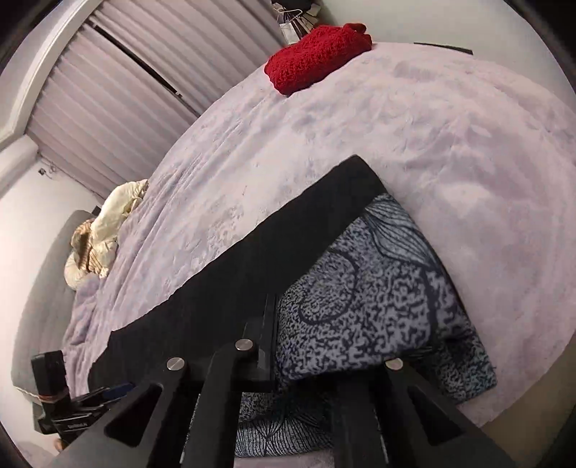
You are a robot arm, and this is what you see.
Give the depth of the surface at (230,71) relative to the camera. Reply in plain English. That's 1315 millimetres.
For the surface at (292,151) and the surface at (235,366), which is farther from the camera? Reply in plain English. The surface at (292,151) is farther.
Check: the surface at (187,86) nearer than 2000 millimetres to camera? Yes.
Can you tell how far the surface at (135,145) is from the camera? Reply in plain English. Approximately 1508 millimetres.
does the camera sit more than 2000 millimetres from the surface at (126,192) No.
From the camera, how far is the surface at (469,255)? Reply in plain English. Close to 78 millimetres.
